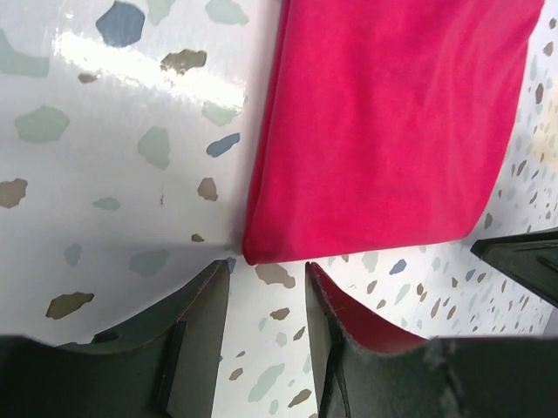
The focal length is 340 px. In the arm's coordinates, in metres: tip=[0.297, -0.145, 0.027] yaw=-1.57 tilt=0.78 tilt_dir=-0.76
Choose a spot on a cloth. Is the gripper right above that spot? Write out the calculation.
Cloth: pixel (388, 122)
Where the gripper would land: (248, 255)
Offset right in the picture ≈ 0.076 m
Offset up in the picture ≈ 0.060 m
Picture right, in the arm's axes = (cos(yaw), sin(yaw)) = (cos(-1.57), sin(-1.57)) = (0.001, -1.000)
Picture up, in the arm's axes = (-sin(yaw), cos(yaw)) = (1.000, 0.001)
Move = offset right · picture right + offset up · picture up = 0.076 · (0.001, -1.000) + 0.060 · (1.000, 0.001) = (0.060, -0.076) m
Target = tip + move = (0.297, -0.145) + (0.060, -0.076) = (0.357, -0.221) m
Distance to move = √(0.060² + (-0.076)²) = 0.097 m
Lined up (within 0.02 m)? 0.097 ≥ 0.02, so no
